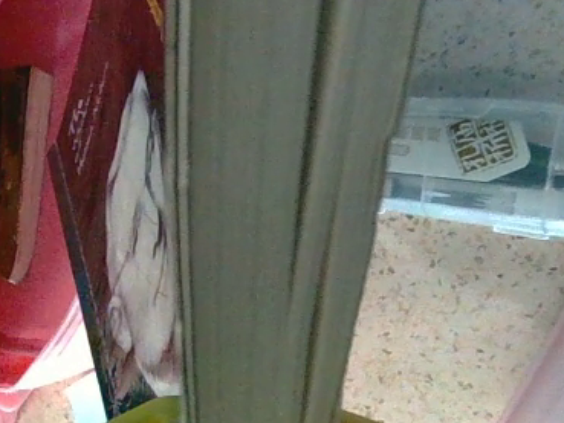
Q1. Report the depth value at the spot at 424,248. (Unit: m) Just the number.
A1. 0.253

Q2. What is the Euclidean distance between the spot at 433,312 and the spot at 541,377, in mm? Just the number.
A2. 58

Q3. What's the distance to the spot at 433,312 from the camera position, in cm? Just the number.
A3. 24.9

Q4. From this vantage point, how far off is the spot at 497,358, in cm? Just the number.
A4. 23.2

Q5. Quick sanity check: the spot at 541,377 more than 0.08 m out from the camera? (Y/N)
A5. Y

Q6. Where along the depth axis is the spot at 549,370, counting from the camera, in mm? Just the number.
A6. 195

